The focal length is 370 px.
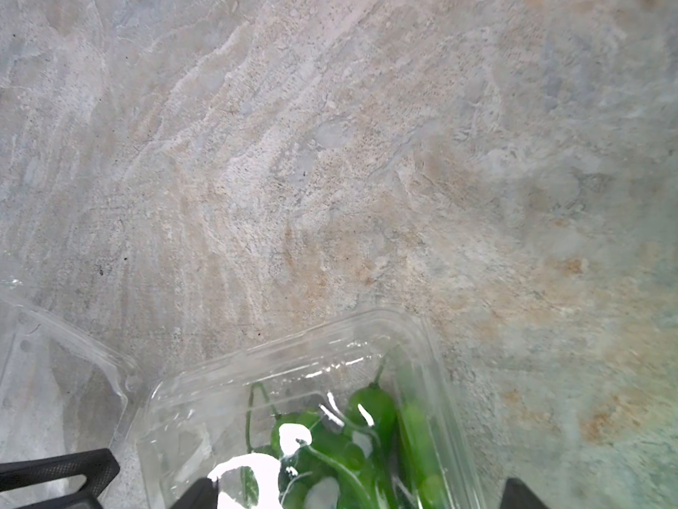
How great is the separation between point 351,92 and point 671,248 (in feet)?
0.54

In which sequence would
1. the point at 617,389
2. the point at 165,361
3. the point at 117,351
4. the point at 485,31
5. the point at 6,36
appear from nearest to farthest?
the point at 617,389
the point at 485,31
the point at 165,361
the point at 117,351
the point at 6,36

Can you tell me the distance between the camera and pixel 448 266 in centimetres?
18.0

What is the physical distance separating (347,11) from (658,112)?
15.9 centimetres

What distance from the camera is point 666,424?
0.445ft

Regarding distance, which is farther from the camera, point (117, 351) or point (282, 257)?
point (117, 351)

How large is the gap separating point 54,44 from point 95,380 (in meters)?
0.25

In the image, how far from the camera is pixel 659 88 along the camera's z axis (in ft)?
0.49

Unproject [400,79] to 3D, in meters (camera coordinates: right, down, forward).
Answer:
(0.033, -0.084, 0.199)

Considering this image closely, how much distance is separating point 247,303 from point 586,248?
18.2 cm

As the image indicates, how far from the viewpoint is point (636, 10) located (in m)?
0.15

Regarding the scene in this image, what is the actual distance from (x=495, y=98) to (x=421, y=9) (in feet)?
0.20

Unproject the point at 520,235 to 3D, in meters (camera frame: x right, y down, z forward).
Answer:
(0.083, -0.008, 0.166)

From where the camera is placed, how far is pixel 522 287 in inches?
6.45

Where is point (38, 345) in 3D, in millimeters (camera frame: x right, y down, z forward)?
(-240, 69, 316)

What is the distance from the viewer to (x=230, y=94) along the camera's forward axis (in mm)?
248

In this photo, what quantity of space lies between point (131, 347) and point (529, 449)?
25.7 centimetres

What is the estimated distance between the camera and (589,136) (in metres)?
0.16

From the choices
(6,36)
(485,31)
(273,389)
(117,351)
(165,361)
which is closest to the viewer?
(485,31)

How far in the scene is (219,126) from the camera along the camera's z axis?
25.0 cm

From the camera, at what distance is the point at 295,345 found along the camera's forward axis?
21.3 cm

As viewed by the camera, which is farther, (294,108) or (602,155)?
(294,108)

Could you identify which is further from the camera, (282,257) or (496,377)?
(282,257)
